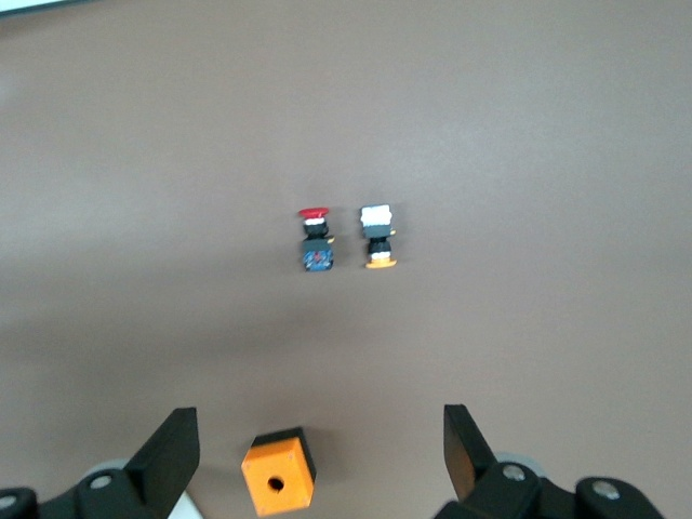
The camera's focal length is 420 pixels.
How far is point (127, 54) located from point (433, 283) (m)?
Somewhere around 0.494 metres.
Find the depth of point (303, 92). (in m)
It's about 0.524 metres away.
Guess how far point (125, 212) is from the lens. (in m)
Somewhere near 0.564 metres.
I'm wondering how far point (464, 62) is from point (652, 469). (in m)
Best guess: 0.593 metres.
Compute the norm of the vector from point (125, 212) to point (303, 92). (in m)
The distance is about 0.288 metres.
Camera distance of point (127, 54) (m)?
0.533 metres, roughly.
